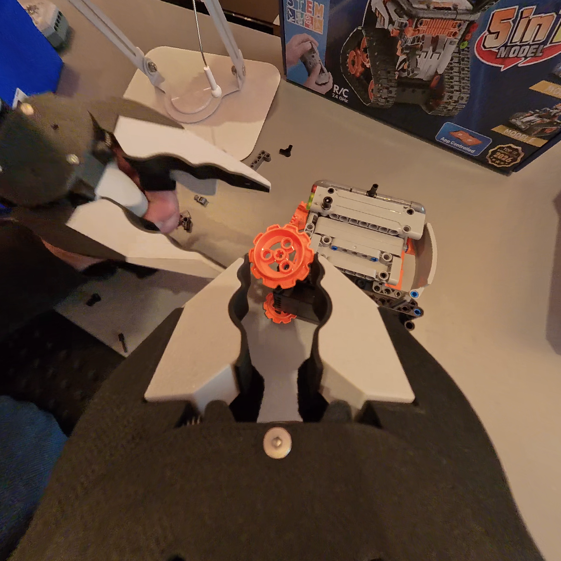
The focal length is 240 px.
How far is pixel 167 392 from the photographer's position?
2.47 inches

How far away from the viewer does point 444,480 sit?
1.76 inches

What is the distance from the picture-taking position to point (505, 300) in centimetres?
25.4

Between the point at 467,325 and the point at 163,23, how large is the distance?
0.626 meters

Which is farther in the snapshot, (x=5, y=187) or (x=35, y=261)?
(x=35, y=261)

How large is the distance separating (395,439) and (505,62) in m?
0.315

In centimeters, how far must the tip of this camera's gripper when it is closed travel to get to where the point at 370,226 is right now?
8.4

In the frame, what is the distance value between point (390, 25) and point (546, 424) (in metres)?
0.411

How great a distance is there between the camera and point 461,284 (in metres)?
0.262

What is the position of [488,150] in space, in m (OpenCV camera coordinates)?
(0.236, -0.148, 0.267)

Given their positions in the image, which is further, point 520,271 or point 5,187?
point 520,271

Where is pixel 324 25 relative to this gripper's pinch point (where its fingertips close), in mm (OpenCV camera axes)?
(47, -261, 102)

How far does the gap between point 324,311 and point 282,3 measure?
35.8cm

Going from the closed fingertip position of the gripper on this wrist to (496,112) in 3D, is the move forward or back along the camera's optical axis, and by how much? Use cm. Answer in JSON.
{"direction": "forward", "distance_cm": 8.1}

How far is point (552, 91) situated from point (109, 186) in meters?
0.364

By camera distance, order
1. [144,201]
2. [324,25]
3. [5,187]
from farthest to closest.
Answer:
1. [324,25]
2. [144,201]
3. [5,187]

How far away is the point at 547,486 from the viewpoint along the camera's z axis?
218 millimetres

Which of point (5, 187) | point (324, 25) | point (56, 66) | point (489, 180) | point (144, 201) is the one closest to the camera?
point (5, 187)

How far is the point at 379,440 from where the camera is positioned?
0.050 meters

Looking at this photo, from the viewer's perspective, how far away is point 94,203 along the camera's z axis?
0.142 meters

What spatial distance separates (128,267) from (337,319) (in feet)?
1.009

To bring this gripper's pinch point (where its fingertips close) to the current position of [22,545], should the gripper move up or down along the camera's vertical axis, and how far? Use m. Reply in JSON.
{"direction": "down", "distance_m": 0.060}

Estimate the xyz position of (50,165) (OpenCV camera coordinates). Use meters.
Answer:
(-0.136, -0.068, 0.139)

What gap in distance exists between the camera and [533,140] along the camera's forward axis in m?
0.236

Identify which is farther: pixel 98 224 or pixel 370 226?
pixel 370 226

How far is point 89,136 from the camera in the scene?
0.143 m

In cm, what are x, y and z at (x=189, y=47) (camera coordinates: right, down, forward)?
(-14.4, -36.6, 37.1)
